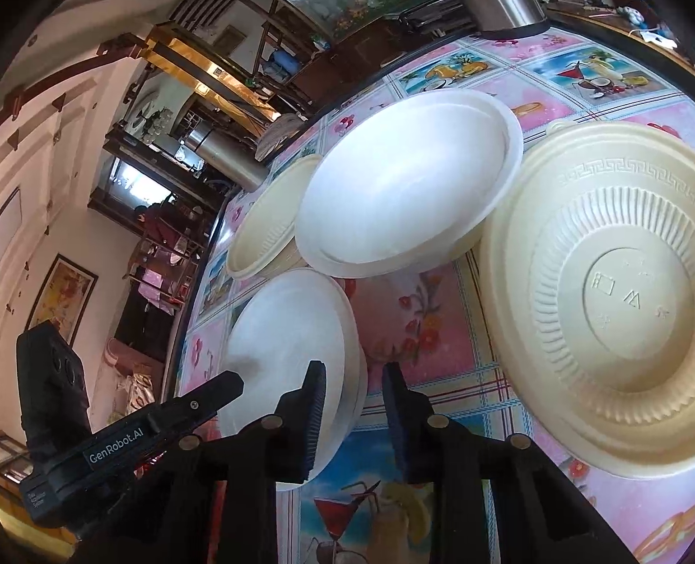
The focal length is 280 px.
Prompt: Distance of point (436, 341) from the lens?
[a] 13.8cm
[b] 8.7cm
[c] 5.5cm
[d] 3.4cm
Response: [a]

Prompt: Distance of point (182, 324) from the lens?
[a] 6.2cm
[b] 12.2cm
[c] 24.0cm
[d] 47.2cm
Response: [d]

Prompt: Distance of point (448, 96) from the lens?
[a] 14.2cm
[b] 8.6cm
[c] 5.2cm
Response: [a]

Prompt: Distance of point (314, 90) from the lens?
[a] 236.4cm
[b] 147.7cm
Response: [a]

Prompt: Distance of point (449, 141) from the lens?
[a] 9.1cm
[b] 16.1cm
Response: [b]

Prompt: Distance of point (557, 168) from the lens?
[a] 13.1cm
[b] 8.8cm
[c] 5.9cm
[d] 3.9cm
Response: [b]

